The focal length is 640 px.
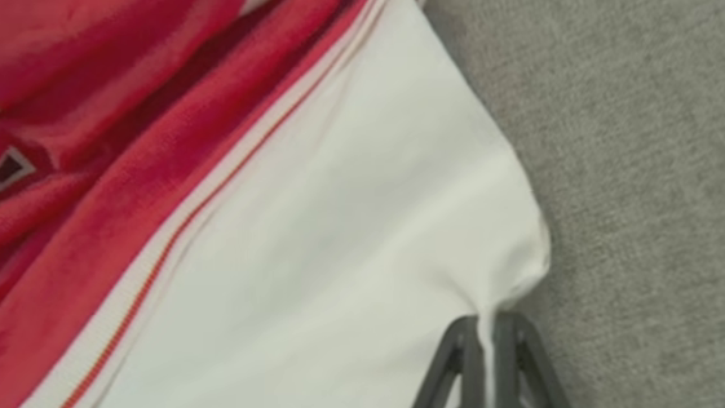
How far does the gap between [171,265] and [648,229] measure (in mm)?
98

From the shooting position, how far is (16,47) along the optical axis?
0.150 metres

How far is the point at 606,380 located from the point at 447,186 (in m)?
0.046

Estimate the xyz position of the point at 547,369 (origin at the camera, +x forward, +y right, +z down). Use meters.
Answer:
(0.086, 0.026, 0.023)

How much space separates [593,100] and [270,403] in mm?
85

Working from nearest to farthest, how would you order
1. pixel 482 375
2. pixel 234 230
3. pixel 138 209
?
pixel 482 375
pixel 234 230
pixel 138 209

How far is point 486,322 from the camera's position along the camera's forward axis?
102 mm

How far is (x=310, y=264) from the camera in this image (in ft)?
0.416

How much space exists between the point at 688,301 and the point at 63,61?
136 mm

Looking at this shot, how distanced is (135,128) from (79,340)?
5.2 cm

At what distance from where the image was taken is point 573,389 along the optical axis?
9.9 centimetres

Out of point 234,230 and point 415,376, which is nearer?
point 415,376

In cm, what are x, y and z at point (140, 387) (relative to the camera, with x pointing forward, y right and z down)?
(13.6, -4.5, 3.8)

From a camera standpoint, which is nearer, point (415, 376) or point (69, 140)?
point (415, 376)

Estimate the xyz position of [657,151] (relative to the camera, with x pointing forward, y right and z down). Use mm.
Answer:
(111, 53, -10)

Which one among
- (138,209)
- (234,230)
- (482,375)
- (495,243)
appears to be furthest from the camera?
(138,209)

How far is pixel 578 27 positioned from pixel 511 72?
0.055 feet

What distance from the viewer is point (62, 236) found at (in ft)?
0.550

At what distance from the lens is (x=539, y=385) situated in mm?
85

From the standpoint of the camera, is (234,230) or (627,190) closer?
(627,190)

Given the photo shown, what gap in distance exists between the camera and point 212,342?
132mm

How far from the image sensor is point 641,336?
0.097 metres

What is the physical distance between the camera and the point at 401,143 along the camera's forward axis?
12.4 centimetres
